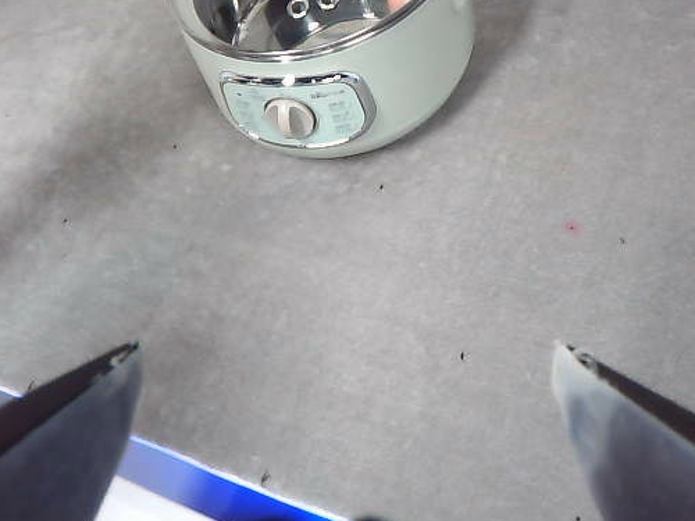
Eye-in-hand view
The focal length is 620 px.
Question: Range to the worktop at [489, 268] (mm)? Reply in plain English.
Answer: The z-distance from the camera to the worktop at [489, 268] is 475 mm.

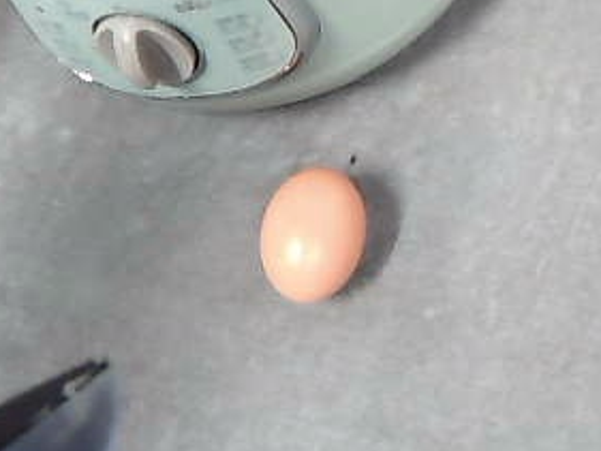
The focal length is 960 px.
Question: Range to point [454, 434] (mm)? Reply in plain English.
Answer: The z-distance from the camera to point [454, 434] is 371 mm.

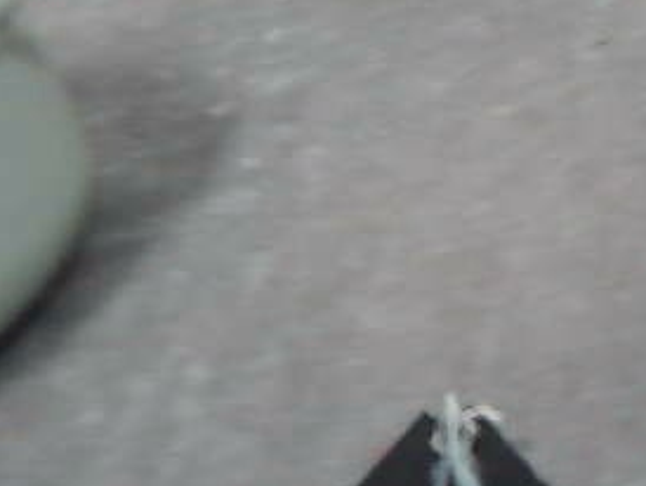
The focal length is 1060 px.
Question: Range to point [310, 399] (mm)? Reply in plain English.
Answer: The z-distance from the camera to point [310, 399] is 327 mm.

